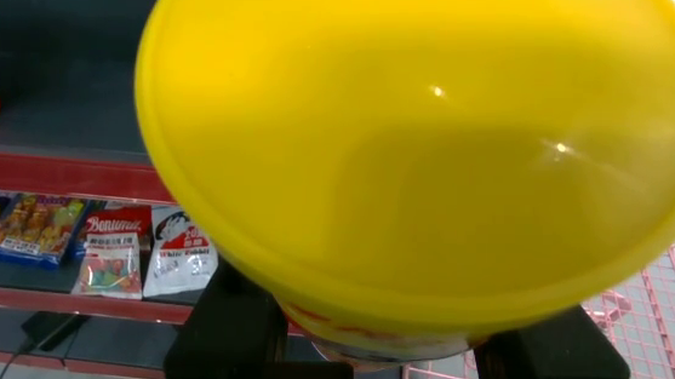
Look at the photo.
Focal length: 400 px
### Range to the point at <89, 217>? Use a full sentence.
From the viewpoint of this photo, the point at <89, 217> is 75.7 cm away.

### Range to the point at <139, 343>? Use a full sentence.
From the viewpoint of this photo, the point at <139, 343> is 104.0 cm away.

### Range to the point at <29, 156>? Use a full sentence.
From the viewpoint of this photo, the point at <29, 156> is 36.2 cm away.

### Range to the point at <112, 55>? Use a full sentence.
From the viewpoint of this photo, the point at <112, 55> is 44.9 cm away.

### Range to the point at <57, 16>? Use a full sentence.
From the viewpoint of this photo, the point at <57, 16> is 50.0 cm away.

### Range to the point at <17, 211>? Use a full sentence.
From the viewpoint of this photo, the point at <17, 211> is 77.0 cm away.

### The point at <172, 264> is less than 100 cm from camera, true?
yes

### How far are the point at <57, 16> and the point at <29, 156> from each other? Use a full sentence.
The 3D distance between the point at <57, 16> and the point at <29, 156> comes to 24.5 cm.

